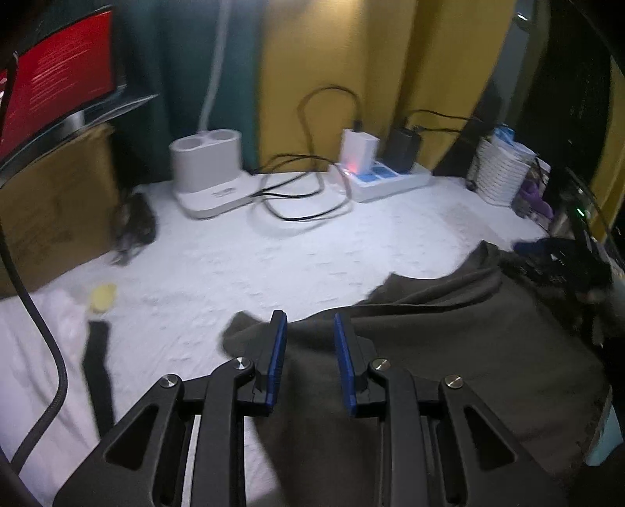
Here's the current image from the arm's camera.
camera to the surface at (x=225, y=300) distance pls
~7.4 inches
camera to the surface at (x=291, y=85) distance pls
~9.7 inches
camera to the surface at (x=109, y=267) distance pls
~7.2 inches
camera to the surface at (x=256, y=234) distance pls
~9.7 inches
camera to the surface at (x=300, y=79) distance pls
~9.4 inches
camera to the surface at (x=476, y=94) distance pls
~10.2 inches
